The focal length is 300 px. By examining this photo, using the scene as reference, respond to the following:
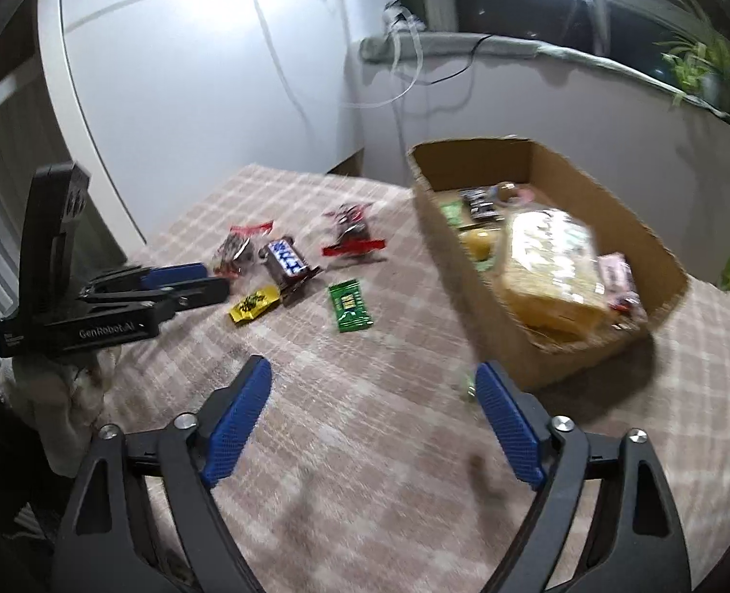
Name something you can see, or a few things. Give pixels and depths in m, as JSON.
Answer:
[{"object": "box", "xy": [553, 358], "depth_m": 0.117}]

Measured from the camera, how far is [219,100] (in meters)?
0.380

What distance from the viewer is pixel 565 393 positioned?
0.154m

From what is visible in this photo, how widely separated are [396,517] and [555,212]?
24.8 cm

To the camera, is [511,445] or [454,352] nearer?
[511,445]

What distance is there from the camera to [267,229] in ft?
0.965

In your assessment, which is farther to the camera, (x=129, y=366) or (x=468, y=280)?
(x=129, y=366)

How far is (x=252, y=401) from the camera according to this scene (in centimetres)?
9.5

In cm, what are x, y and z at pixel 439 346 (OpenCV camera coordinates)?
(5.0, 3.4, 19.7)

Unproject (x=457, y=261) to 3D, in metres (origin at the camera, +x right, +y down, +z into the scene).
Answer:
(0.064, -0.024, 0.200)

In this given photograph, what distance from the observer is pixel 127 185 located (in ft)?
1.021

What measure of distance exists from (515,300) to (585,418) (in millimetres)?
93

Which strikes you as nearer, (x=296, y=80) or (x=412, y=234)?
(x=412, y=234)

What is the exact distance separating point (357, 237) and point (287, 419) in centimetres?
15.6

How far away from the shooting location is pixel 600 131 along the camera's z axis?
1.277ft

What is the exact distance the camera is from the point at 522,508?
11.5cm

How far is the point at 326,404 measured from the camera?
17.8 centimetres

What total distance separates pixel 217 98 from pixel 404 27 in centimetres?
47.7
